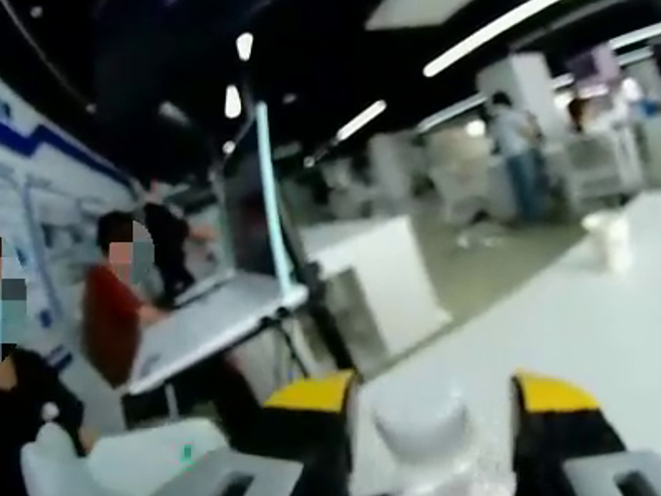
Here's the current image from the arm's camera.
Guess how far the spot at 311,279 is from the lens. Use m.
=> 0.582
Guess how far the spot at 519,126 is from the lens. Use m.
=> 2.781
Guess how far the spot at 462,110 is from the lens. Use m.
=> 3.989
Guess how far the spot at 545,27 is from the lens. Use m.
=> 3.229
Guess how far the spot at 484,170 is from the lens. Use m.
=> 3.327
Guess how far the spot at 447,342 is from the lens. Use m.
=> 0.475
